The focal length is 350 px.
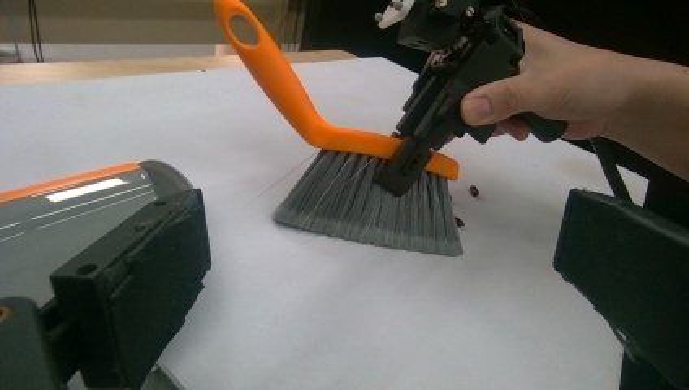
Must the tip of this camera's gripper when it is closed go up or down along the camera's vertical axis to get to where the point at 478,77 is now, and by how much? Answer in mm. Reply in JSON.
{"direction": "up", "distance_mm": 77}

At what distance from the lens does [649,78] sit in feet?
0.77

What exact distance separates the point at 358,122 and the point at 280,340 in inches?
11.83

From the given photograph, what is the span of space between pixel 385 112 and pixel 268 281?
1.081 ft

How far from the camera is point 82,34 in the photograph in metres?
1.24

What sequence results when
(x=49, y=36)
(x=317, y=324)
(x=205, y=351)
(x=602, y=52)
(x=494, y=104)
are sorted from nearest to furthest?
(x=205, y=351) → (x=317, y=324) → (x=494, y=104) → (x=602, y=52) → (x=49, y=36)

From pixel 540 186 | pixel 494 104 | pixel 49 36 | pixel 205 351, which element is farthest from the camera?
pixel 49 36

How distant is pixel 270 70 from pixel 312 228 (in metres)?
0.11

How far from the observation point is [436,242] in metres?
0.27

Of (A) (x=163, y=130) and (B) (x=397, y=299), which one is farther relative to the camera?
(A) (x=163, y=130)

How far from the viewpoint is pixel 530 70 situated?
0.23m

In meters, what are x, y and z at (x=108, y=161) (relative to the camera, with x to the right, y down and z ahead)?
(-0.176, -0.025, 0.260)

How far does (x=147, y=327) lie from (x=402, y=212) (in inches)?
8.35

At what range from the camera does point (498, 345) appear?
210mm

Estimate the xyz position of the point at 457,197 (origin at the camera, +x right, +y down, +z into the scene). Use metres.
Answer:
(0.109, 0.002, 0.341)

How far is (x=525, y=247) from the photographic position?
0.982 ft

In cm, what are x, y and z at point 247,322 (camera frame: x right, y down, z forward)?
(-5.1, 6.7, 18.5)

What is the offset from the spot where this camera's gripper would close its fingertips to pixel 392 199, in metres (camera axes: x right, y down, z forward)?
(0.025, 0.001, 0.149)

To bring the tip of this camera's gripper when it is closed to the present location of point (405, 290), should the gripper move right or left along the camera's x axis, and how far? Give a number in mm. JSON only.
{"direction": "right", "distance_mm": 30}

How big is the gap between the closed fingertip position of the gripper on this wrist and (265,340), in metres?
0.11

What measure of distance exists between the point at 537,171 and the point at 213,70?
0.43 meters

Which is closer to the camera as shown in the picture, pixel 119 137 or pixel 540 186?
pixel 119 137

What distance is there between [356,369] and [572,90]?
0.22 m

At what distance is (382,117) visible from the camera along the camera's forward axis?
0.46m

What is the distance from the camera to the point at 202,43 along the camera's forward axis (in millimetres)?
1543

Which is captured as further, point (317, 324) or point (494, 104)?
point (494, 104)

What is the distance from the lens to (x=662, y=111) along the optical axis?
0.793ft
